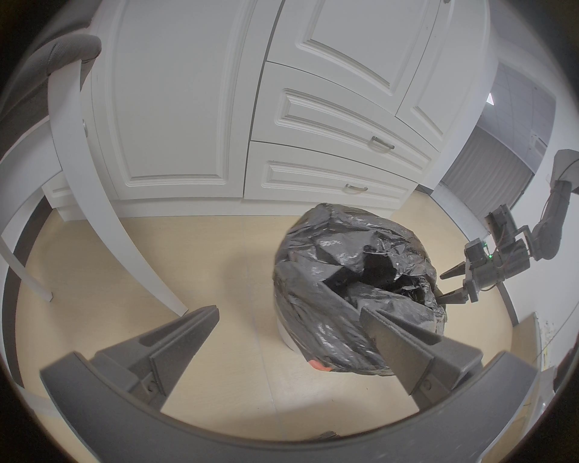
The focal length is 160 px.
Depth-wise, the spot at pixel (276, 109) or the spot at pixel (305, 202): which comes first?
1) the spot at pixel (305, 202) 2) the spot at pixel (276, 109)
2)
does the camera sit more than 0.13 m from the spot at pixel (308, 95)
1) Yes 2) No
1)
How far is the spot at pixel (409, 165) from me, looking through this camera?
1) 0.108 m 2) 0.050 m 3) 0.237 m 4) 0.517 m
4)
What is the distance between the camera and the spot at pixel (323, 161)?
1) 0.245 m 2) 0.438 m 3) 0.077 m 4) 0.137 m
2)
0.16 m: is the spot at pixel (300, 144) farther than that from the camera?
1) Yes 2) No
1)
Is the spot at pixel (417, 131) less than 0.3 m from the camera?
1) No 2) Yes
1)
